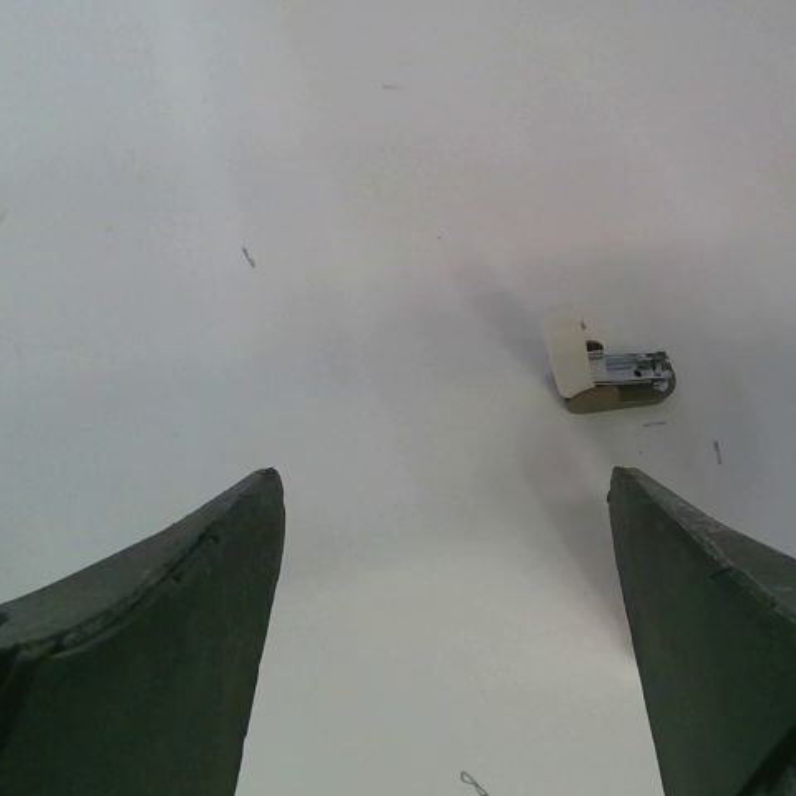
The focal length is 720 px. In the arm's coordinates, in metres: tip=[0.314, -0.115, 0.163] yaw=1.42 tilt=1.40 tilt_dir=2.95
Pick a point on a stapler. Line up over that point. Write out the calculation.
Stapler: at (612, 368)
Spot straight below the gripper: (366, 634)
Offset right in the picture ≈ 0.110 m
Offset up in the picture ≈ 0.124 m
Picture right, in the arm's axes = (cos(yaw), sin(yaw)) = (cos(1.42), sin(1.42)) = (0.150, 0.989)
Picture up, in the arm's axes = (-sin(yaw), cos(yaw)) = (-0.989, 0.150)
Move = offset right · picture right + offset up · picture up = 0.110 · (0.150, 0.989) + 0.124 · (-0.989, 0.150) = (-0.106, 0.127) m
New position = tip + move = (0.314, -0.115) + (-0.106, 0.127) = (0.208, 0.012) m
Distance to move = √((-0.106)² + 0.127²) = 0.165 m
Lined up before moving (within 0.02 m)? 0.165 ≥ 0.02, so no
